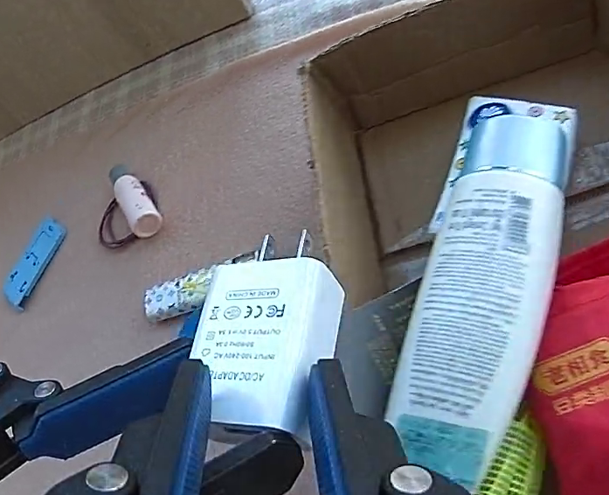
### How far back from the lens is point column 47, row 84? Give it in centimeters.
45.8 centimeters

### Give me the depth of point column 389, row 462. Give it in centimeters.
8.7 centimeters

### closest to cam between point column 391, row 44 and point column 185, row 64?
point column 391, row 44

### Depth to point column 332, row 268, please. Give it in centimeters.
20.5 centimeters

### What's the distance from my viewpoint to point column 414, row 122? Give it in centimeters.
28.4 centimeters

